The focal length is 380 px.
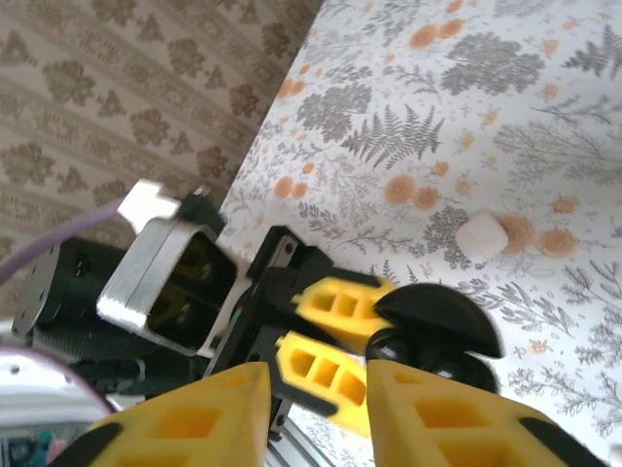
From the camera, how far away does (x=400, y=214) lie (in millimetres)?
472

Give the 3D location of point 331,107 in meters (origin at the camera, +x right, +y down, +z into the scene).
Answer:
(0.029, -0.205, 0.620)

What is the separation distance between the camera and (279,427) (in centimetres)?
19.9

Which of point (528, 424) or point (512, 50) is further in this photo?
point (512, 50)

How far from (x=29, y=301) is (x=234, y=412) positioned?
0.660ft

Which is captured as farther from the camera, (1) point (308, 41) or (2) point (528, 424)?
(1) point (308, 41)

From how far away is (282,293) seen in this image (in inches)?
6.93

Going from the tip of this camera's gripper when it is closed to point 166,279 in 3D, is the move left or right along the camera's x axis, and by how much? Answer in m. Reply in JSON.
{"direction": "left", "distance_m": 0.051}

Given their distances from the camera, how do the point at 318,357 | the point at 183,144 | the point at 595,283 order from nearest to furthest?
the point at 318,357, the point at 595,283, the point at 183,144

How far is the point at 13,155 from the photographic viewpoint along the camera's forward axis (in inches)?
22.12

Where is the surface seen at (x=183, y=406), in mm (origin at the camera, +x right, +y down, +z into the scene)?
(-24, 32, 70)

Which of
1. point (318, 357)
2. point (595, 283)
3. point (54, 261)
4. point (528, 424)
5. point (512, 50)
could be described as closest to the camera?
point (528, 424)

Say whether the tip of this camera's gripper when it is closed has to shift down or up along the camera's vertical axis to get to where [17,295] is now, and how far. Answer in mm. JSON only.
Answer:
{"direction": "down", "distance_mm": 65}

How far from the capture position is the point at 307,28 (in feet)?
2.676

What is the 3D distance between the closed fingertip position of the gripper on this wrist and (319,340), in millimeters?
83

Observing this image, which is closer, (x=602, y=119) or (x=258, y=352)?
(x=258, y=352)

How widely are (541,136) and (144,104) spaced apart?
1.995 feet

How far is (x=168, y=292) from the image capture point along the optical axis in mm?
130

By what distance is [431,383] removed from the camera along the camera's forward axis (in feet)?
0.248

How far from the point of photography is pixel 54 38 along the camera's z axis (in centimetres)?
55.1

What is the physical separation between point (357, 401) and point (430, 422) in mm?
77

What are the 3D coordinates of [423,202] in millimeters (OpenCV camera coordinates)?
(132, -36, 457)

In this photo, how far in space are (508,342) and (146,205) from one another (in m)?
0.337

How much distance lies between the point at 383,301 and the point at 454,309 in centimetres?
2.6

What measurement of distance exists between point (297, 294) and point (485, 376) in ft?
0.269

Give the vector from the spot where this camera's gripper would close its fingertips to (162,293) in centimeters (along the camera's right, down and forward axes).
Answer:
(-5.2, -1.5, 3.5)

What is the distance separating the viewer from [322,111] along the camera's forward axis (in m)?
0.631
